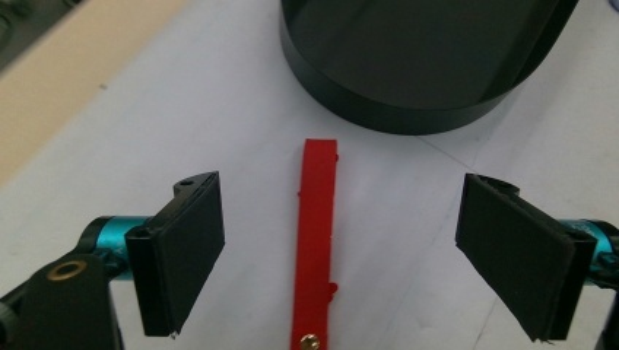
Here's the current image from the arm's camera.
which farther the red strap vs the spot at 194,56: The spot at 194,56.
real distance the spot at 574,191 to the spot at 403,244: 9.4cm.
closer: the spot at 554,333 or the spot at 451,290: The spot at 554,333.
